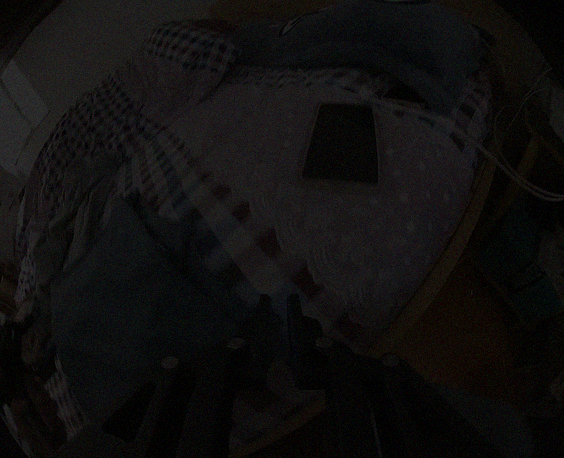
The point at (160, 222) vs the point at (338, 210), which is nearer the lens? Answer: The point at (338, 210).
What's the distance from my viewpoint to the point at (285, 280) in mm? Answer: Roughly 170 mm from the viewpoint.
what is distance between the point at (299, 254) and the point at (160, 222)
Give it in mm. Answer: I'd say 171 mm.
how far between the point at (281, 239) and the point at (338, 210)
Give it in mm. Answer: I get 56 mm.
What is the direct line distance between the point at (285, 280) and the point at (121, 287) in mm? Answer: 190 mm
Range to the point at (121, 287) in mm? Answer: I'd estimate 200 mm.
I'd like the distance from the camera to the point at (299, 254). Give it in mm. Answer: I'd estimate 175 mm.
